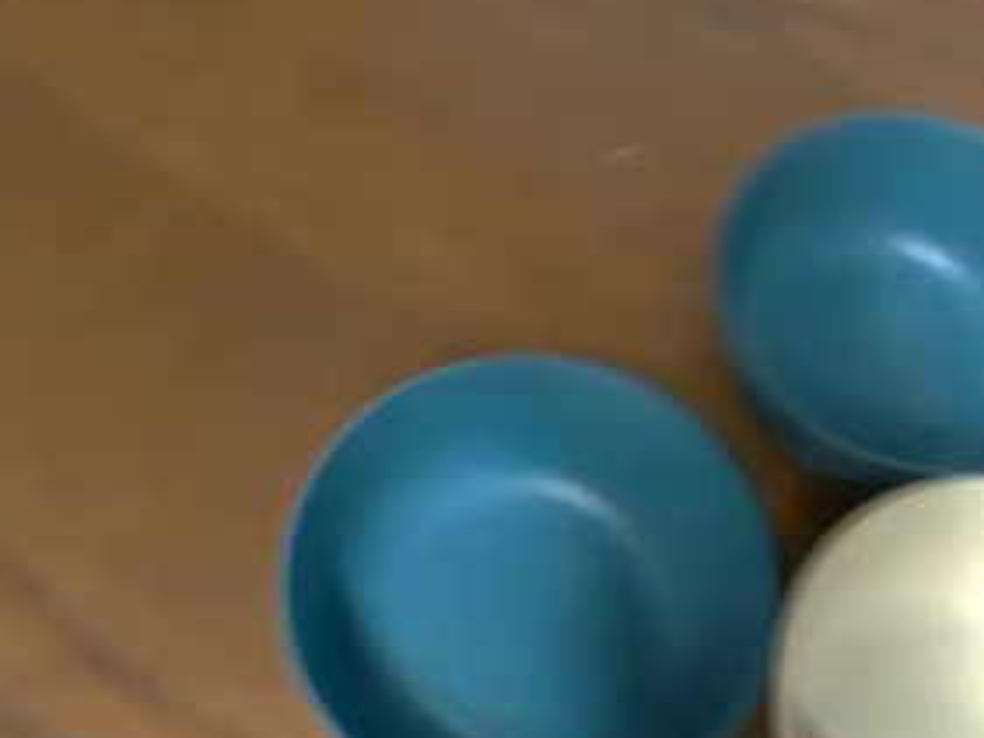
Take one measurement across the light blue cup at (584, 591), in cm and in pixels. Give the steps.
Actual size: about 16.9 cm
Endpoints: (281, 591), (775, 591)
Size in pixels = 775 - 281 = 494 px
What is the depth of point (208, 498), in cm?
46.0
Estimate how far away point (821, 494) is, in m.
0.467
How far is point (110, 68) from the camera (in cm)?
55.5
